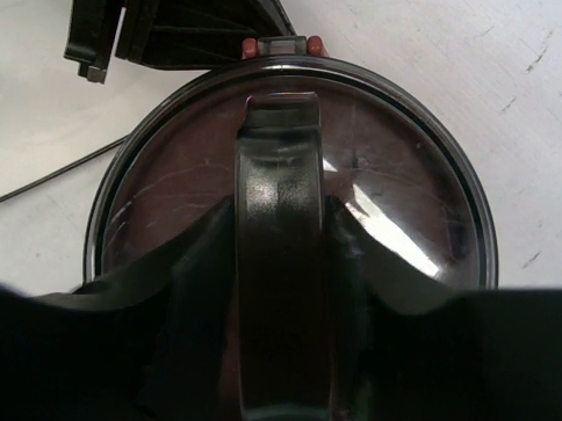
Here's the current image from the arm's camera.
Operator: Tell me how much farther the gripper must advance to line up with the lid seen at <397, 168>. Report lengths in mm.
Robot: 16 mm
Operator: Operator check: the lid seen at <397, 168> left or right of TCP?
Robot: right
